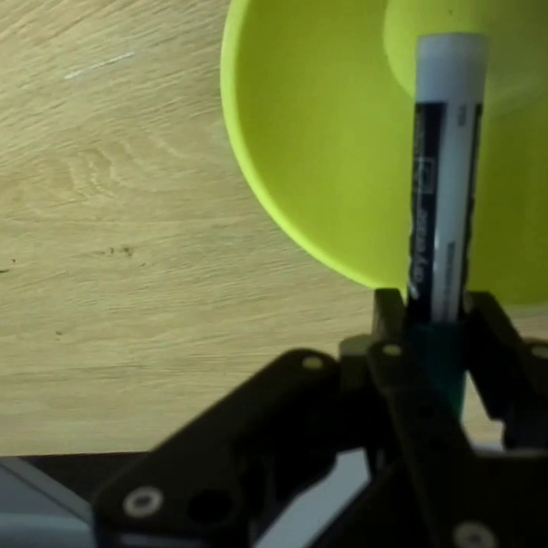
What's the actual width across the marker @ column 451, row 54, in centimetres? 1.6 cm.
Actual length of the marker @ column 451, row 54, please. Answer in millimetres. 74 mm.
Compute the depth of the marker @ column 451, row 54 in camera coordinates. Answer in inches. 5.3 in.
